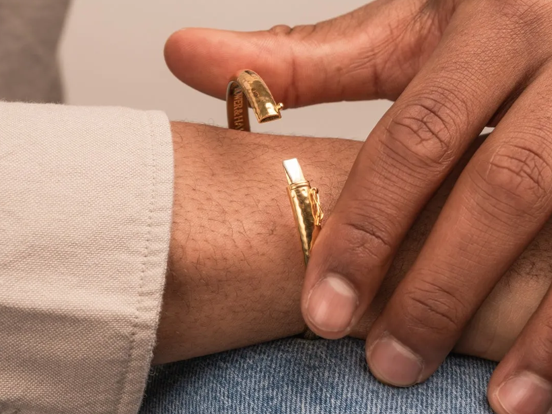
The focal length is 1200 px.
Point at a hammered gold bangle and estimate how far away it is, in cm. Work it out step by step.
Location: (295, 178)
Edge pixels: (242, 72), (316, 339)
Size in pixels = √((316 − 242)² + (339 − 72)²) = 277 px
Actual size ≈ 6.6 cm
Distance from the camera = focal length × actual size / size in pixels = 1200 × 6.6 / 277 = 28.6 cm
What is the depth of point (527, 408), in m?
0.272
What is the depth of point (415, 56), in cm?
33.5
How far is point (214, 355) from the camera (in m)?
0.287
